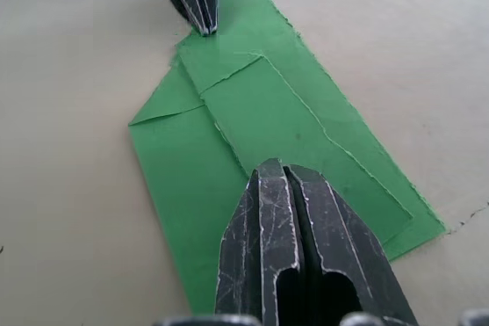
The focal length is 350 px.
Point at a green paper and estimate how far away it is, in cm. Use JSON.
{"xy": [266, 102], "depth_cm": 12.5}
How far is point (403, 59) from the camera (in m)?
0.134
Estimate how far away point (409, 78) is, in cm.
12.9
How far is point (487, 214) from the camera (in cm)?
10.1
